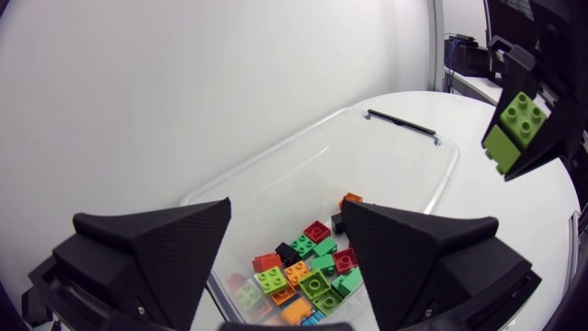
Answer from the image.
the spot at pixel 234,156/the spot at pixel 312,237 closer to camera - The spot at pixel 312,237.
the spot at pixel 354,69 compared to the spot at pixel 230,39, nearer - The spot at pixel 230,39.
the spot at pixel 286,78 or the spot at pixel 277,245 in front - The spot at pixel 277,245.
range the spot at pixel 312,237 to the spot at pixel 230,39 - 0.428 meters.
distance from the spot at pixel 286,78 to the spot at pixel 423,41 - 1.138 meters.
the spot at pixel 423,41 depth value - 1.007 meters.
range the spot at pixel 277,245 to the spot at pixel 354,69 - 0.638 meters.
